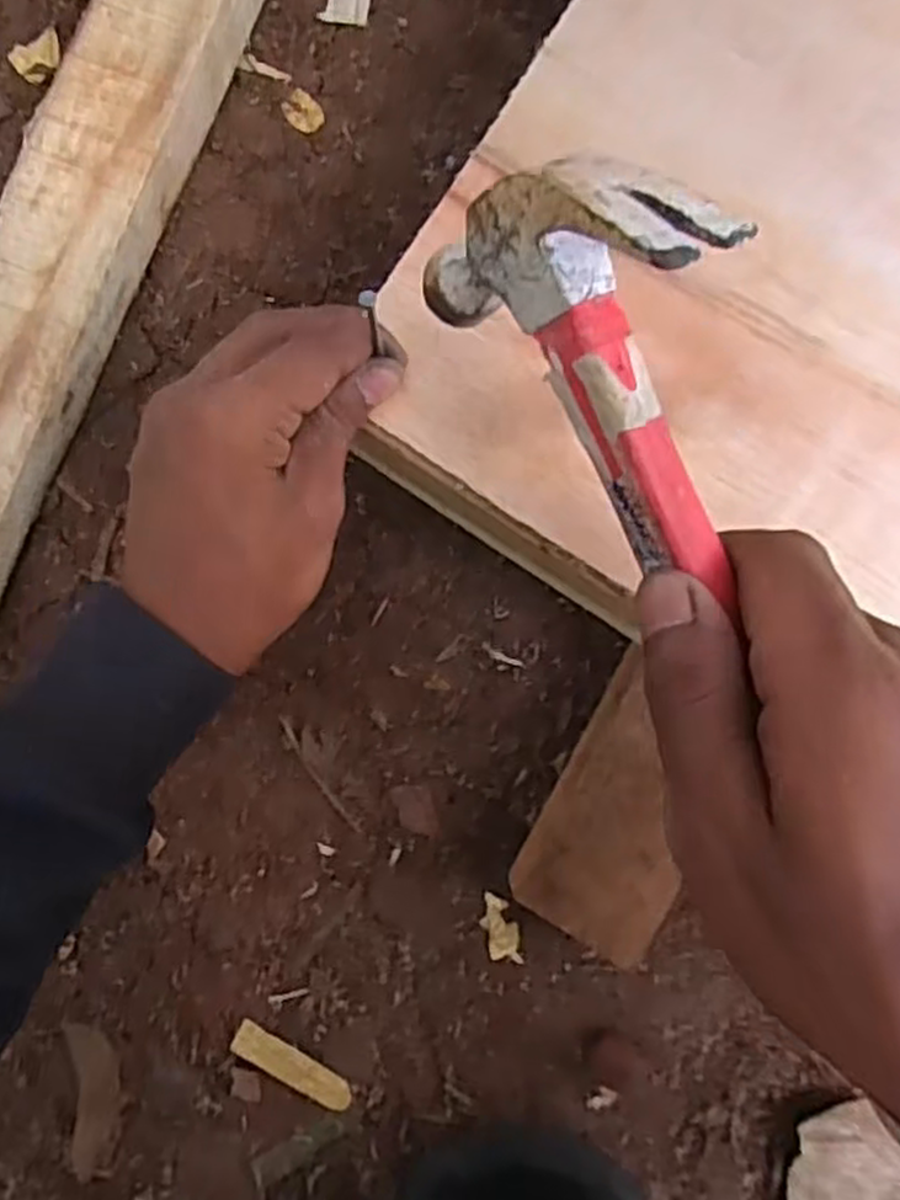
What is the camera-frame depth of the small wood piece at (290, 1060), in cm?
41.0
